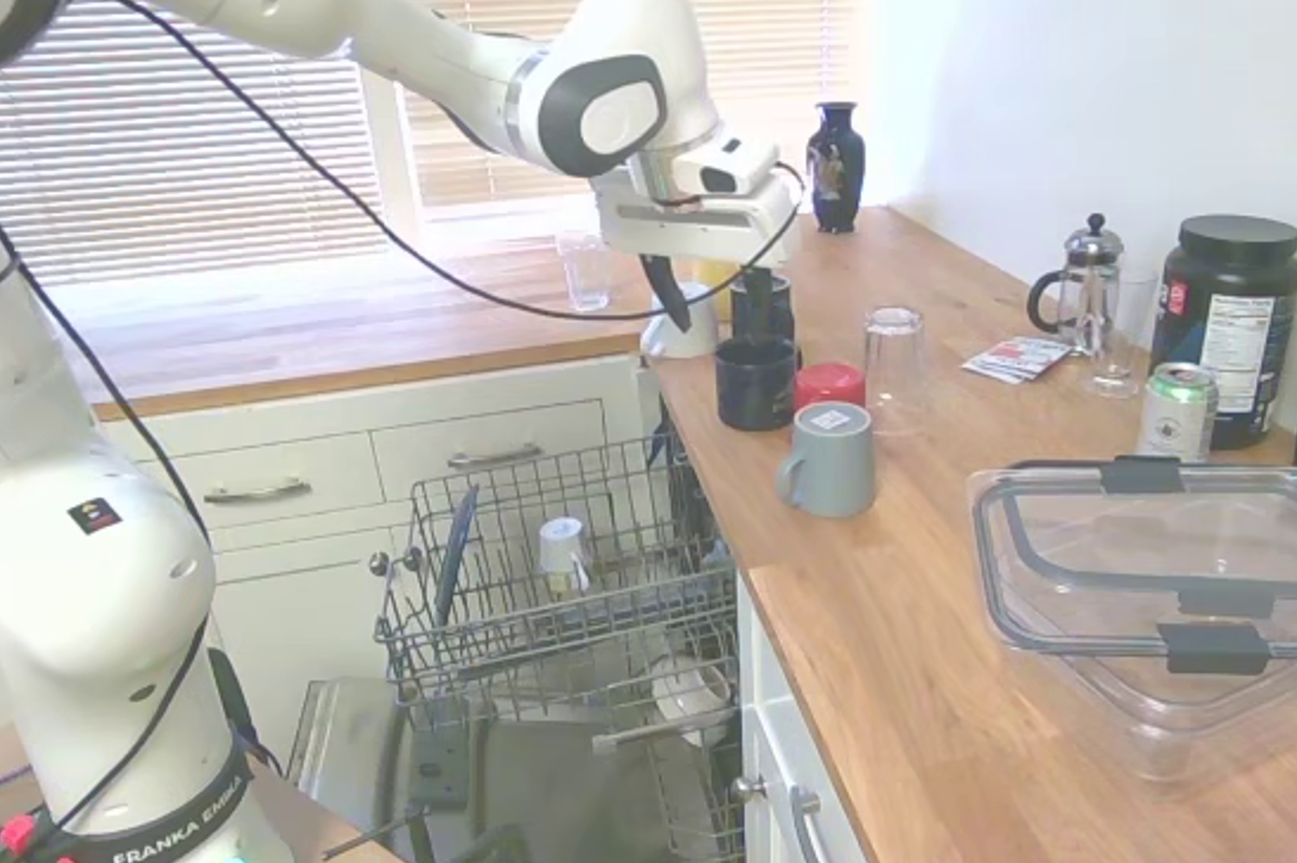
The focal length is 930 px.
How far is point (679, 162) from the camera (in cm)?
76.6
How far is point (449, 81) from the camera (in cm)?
73.8
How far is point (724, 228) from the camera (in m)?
0.811
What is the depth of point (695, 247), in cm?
84.2
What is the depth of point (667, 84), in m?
0.732
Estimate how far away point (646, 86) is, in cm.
70.4
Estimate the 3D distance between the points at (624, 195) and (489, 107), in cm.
16.0
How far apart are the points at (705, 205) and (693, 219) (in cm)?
3.7
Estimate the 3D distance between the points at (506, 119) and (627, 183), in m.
0.156
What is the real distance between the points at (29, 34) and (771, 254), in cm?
53.0
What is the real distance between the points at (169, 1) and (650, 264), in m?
0.466
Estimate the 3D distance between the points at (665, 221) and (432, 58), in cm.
24.0
